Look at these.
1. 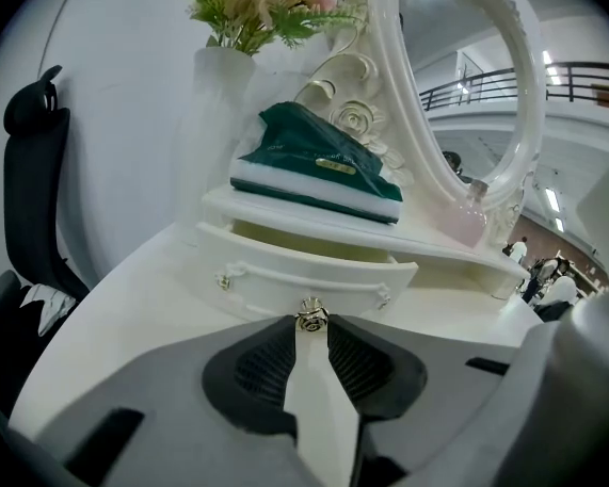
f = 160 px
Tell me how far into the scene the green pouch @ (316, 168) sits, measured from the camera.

~5 inches

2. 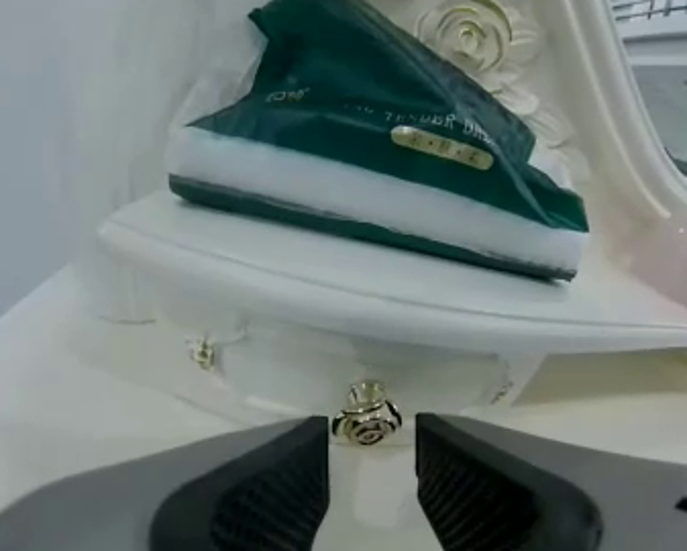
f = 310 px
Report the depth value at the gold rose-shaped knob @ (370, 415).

~4 inches

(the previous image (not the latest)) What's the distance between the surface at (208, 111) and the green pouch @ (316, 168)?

~6 inches

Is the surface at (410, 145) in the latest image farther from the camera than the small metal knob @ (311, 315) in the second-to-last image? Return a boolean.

false

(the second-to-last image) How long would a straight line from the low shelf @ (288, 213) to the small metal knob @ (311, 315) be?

~3 inches

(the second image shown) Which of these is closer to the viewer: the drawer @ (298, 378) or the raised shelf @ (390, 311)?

the raised shelf

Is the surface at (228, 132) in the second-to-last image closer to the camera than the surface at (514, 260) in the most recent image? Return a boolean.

false

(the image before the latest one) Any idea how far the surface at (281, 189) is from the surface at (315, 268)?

~3 inches

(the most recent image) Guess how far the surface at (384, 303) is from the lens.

~3 inches

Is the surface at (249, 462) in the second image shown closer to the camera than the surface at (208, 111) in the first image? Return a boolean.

true

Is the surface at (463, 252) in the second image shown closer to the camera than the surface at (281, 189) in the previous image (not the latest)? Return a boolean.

true

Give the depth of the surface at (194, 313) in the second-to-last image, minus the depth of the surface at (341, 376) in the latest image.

1 inch

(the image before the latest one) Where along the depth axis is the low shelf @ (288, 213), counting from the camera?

~5 inches

